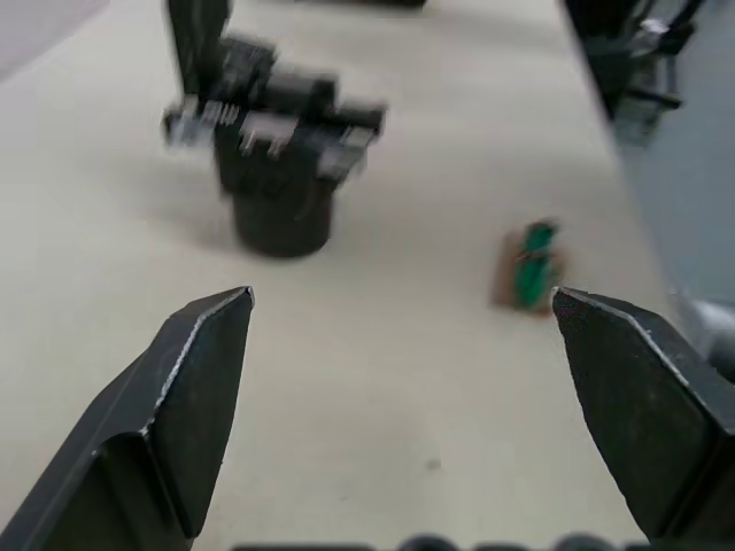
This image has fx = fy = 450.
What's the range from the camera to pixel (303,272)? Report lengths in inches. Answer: 8.2 inches
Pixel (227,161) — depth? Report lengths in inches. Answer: 7.0 inches
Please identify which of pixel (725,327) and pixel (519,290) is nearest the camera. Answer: Pixel (519,290)
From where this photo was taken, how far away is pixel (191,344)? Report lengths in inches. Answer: 2.7 inches
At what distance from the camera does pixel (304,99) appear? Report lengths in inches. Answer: 6.9 inches
